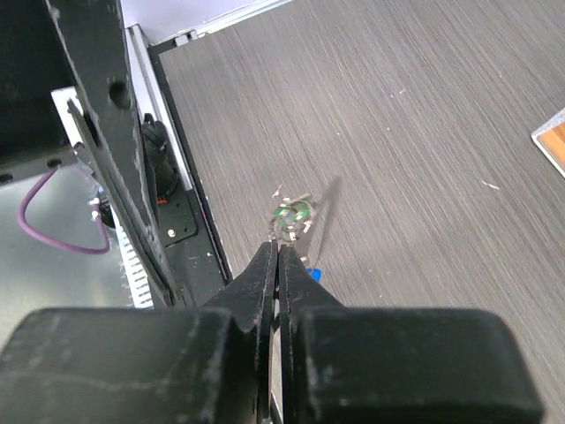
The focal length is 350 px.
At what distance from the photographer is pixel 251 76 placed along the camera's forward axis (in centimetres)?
55.5

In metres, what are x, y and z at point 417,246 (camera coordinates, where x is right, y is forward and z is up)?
(0.175, 0.452, -0.046)

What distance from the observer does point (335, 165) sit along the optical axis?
49.6 cm

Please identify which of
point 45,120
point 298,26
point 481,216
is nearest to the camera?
point 45,120

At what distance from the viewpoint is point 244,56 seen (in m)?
0.57

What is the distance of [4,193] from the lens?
54.5 cm

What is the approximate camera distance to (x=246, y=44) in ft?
1.88

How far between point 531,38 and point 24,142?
0.65 meters

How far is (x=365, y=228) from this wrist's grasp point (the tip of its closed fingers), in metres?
0.34

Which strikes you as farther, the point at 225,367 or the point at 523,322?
the point at 523,322

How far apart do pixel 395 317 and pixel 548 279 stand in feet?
1.66

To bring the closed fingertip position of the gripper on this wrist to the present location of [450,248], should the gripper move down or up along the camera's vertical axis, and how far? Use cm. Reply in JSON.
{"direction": "down", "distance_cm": 3.0}

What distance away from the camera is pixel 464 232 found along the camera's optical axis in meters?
0.45

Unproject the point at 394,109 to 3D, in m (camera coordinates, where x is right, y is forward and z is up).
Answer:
(0.163, 0.510, 0.152)

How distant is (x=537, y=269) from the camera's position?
42.8 centimetres

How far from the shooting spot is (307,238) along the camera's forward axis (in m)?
0.47

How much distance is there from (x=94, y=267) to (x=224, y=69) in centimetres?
36.5

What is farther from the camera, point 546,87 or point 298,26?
point 298,26

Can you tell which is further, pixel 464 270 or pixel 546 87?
pixel 546 87

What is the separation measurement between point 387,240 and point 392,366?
0.45 meters

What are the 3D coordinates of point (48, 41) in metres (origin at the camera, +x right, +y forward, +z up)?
(-0.078, 0.114, 0.057)

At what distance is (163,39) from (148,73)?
101mm

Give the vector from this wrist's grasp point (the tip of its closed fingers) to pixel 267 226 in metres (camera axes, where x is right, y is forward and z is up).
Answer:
(-0.019, 0.333, -0.003)

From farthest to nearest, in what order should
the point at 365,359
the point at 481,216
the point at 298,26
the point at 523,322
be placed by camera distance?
the point at 298,26
the point at 481,216
the point at 523,322
the point at 365,359

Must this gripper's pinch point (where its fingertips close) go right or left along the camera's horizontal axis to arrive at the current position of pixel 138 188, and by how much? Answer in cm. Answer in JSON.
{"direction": "left", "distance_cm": 5.0}

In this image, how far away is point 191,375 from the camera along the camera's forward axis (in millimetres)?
31
